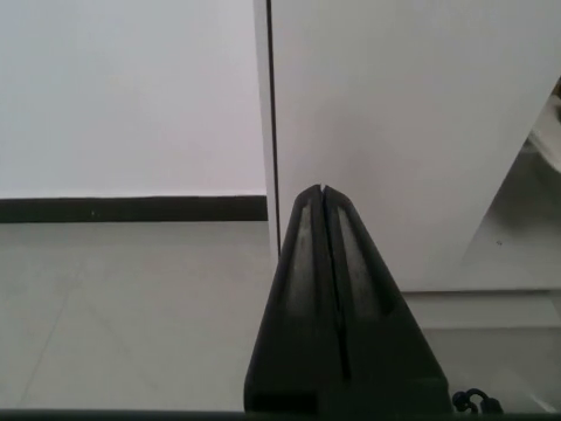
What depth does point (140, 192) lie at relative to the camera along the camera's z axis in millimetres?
693

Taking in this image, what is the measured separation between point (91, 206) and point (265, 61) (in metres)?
0.559

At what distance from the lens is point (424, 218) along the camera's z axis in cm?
39.4

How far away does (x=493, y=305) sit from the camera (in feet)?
2.037

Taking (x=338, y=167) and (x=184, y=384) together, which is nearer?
(x=338, y=167)

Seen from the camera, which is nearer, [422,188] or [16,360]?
[422,188]

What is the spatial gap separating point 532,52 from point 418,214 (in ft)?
0.573

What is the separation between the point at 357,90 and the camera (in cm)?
29.0

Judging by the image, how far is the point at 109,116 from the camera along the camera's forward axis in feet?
1.937

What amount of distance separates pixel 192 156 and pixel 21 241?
384 millimetres

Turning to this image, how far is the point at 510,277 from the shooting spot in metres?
0.519

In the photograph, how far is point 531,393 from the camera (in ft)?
1.802

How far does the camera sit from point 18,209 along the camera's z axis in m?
0.714

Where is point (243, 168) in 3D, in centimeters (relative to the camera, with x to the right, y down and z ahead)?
(-6.4, -7.2, 65.7)

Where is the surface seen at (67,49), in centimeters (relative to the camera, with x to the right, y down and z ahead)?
(-29.1, -21.9, 52.1)

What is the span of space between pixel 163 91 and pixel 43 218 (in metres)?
0.372

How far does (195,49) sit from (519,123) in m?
0.405

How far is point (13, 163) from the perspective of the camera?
0.653 meters

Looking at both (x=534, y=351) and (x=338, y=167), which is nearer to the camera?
(x=338, y=167)

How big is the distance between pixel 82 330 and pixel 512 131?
0.656m

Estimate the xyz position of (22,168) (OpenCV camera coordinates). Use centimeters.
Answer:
(-44.6, -7.2, 66.1)
